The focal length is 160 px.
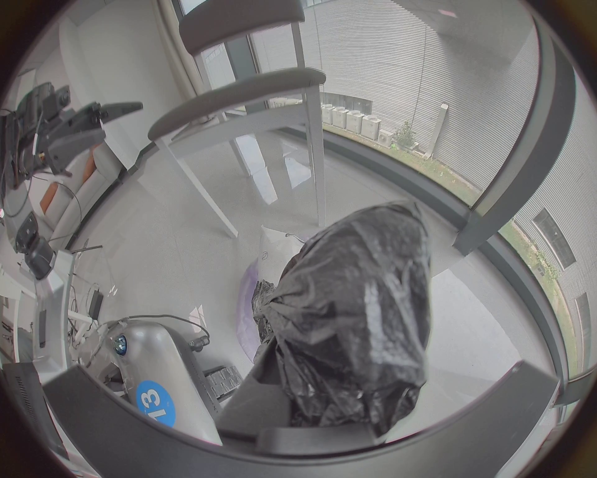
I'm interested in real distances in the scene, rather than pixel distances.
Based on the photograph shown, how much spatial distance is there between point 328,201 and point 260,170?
1.344ft

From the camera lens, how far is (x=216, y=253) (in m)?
0.561

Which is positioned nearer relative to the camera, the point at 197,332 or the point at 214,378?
the point at 214,378

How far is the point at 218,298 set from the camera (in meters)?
0.469

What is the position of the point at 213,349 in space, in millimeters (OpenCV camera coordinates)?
(-248, 321, 389)

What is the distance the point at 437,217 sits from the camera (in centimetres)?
48.5

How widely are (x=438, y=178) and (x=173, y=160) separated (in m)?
0.845

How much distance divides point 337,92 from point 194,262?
3.129 feet

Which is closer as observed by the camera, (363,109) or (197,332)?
(197,332)

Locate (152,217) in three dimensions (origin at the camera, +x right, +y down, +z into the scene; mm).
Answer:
(-881, -136, 773)

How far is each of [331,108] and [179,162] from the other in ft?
2.430

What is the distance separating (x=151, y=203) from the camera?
34.07 inches

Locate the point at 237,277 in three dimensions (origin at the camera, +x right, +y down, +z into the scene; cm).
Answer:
(-19.5, 12.3, 50.1)

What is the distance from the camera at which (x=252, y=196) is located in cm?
68.3

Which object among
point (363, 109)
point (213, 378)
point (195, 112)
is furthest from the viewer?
point (363, 109)

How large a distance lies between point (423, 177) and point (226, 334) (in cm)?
88.9

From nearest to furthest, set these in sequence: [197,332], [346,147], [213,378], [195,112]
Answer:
1. [195,112]
2. [213,378]
3. [197,332]
4. [346,147]

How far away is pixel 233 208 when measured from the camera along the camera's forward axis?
26.17 inches

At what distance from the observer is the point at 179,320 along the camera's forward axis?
1.472 ft

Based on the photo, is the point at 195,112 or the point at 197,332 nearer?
the point at 195,112

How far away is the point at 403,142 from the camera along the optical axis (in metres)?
0.512

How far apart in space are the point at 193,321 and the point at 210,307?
0.265ft

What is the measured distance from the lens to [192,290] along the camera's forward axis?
0.497 m
